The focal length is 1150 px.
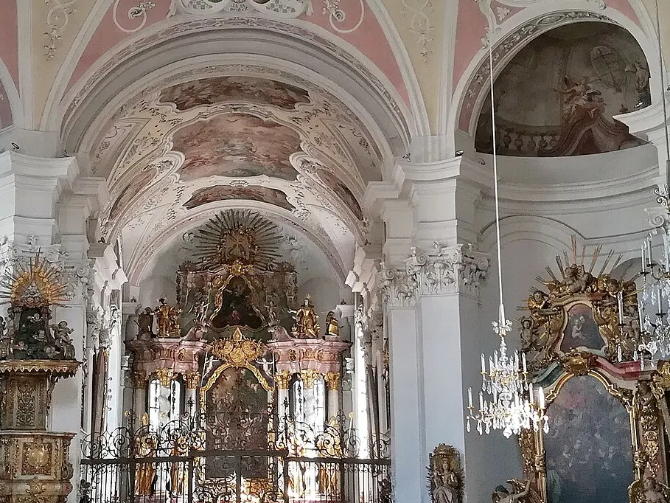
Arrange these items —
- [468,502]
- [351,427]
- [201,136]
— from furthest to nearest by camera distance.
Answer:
1. [351,427]
2. [201,136]
3. [468,502]

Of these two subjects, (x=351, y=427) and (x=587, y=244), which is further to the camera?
(x=351, y=427)

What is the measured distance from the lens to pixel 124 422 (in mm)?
25106

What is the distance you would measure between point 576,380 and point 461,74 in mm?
4161

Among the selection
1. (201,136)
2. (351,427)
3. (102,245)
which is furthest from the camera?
(351,427)

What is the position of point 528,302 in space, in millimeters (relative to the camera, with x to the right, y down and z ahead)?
(2404, 631, 14521)

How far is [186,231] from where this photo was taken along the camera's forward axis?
88.6ft

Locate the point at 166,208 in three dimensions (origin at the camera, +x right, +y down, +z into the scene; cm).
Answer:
(-363, -93, 2458)

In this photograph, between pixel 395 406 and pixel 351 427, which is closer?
pixel 395 406

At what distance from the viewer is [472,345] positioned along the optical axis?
14.8 m

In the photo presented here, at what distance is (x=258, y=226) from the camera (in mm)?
27003

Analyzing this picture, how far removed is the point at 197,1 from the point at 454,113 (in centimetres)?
366

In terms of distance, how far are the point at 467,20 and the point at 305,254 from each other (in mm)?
13517

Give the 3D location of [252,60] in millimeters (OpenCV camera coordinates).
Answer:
(-1131, -2600, 15632)

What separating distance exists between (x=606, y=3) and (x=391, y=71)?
2.91 metres

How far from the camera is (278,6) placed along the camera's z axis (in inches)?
593

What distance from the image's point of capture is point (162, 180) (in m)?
21.9

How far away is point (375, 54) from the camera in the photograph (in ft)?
49.5

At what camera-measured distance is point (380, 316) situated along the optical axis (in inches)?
750

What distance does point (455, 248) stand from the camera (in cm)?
1483

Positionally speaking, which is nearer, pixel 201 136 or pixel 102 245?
pixel 102 245

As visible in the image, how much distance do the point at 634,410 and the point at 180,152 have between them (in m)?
10.5

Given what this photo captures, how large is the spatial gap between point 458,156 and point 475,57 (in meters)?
1.29
